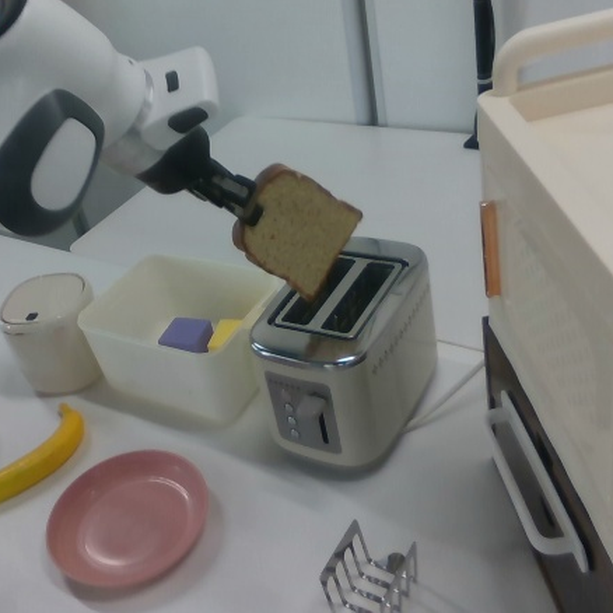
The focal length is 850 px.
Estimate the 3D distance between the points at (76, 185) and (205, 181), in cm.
16.6
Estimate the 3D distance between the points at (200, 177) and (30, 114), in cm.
19.8
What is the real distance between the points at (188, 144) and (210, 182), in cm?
4.7
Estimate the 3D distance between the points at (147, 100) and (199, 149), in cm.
8.3
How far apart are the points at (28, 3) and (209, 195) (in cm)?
26.8
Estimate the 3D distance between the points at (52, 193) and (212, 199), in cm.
21.9
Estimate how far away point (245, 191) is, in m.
0.783
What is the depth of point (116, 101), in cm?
67.7
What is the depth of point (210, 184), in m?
0.782
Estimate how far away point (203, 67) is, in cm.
70.3
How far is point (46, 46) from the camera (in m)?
0.617
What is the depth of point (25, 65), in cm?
61.3
